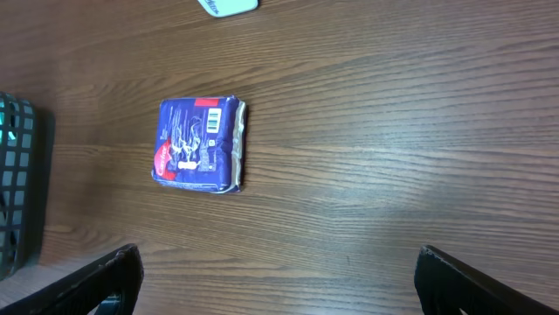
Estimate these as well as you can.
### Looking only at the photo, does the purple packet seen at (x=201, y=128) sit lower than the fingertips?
no

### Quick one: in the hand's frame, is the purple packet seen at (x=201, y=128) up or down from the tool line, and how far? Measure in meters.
0.054 meters down

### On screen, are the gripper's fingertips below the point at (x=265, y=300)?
no

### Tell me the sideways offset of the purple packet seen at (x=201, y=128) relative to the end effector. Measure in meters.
0.104 meters to the left

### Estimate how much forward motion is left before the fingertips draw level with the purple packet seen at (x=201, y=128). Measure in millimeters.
292 millimeters

